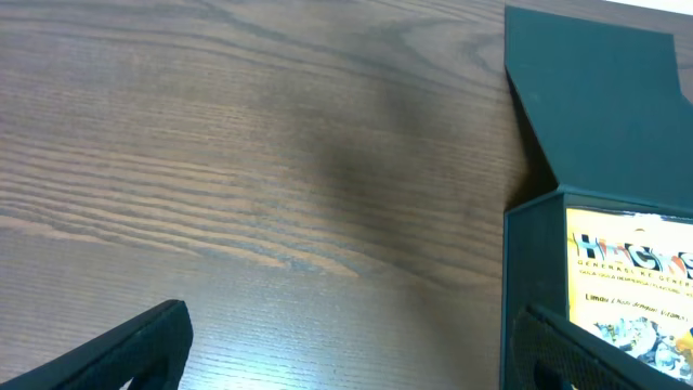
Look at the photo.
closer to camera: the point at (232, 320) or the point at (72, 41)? The point at (232, 320)
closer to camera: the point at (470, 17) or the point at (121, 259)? The point at (121, 259)
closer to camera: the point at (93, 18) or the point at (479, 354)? The point at (479, 354)
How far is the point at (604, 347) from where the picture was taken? Approximately 6.7 cm
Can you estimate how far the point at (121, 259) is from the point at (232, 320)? Approximately 10.7 cm
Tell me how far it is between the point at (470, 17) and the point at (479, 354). Approximately 34.7 cm
